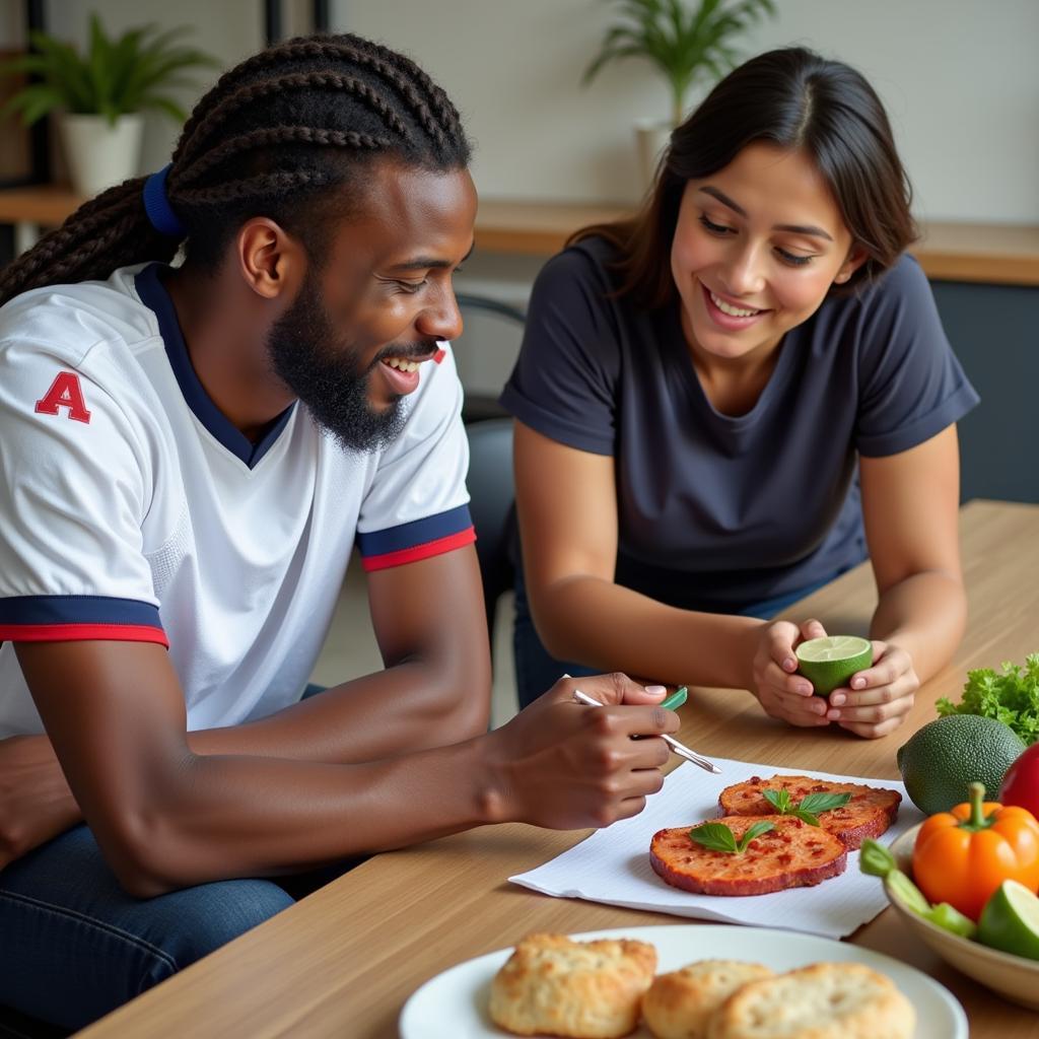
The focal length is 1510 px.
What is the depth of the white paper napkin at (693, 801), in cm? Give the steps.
Opposite edges: (516, 876), (871, 920)
Physical span ≈ 25.7 cm
Span in the image = √((871 - 516)² + (920 - 876)²) = 358 px
Distance from the camera = focal length × physical span / span in the image = 1510 × 25.7 / 358 = 108.4 cm
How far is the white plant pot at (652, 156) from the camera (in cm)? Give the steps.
Opposite edges: (639, 124), (647, 192)
Physical span ≈ 18.7 cm
Span in the image = √((647 - 639)² + (192 - 124)²) = 68 px
Distance from the camera = focal length × physical span / span in the image = 1510 × 18.7 / 68 = 415.2 cm
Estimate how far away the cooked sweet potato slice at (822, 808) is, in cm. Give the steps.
Opposite edges: (719, 797), (894, 822)
Physical span ≈ 14.0 cm
Span in the image = √((894 - 719)² + (822 - 797)²) = 177 px
Distance from the camera = focal length × physical span / span in the image = 1510 × 14.0 / 177 = 119.4 cm
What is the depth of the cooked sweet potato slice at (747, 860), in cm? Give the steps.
Opposite edges: (650, 859), (848, 854)
Physical span ≈ 14.3 cm
Span in the image = √((848 - 650)² + (859 - 854)²) = 198 px
Distance from the camera = focal length × physical span / span in the image = 1510 × 14.3 / 198 = 109.1 cm
